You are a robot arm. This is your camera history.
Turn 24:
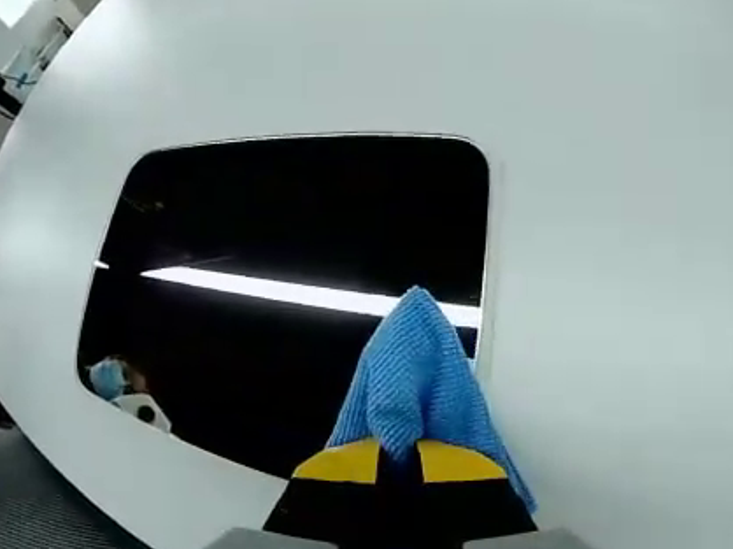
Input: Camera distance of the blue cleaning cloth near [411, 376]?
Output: around 10.3 centimeters
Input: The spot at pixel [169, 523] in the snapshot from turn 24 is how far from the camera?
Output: around 13.9 centimeters
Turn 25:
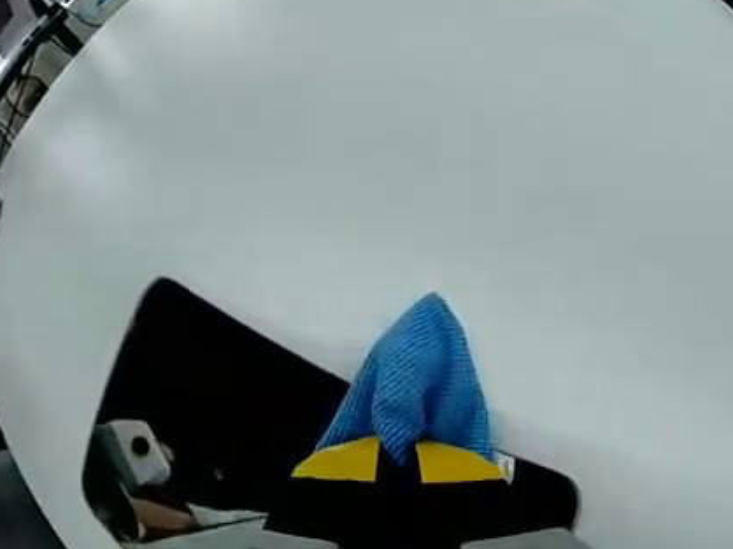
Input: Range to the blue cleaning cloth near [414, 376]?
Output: around 10.6 centimeters
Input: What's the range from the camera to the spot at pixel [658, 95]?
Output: around 15.5 centimeters
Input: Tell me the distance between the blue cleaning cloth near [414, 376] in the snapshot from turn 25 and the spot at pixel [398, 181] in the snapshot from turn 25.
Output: around 9.5 centimeters
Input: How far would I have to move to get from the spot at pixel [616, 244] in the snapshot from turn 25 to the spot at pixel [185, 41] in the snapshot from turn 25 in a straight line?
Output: around 38.4 centimeters
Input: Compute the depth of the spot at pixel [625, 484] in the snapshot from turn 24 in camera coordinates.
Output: around 10.4 centimeters
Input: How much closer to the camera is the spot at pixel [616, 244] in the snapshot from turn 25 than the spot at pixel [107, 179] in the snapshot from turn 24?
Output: 8.0 centimeters
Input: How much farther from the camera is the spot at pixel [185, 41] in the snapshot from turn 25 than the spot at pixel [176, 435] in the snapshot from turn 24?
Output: 12.6 centimeters
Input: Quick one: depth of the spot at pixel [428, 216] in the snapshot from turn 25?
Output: around 15.8 centimeters
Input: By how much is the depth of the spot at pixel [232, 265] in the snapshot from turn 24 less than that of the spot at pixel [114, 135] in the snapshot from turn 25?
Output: 8.3 centimeters
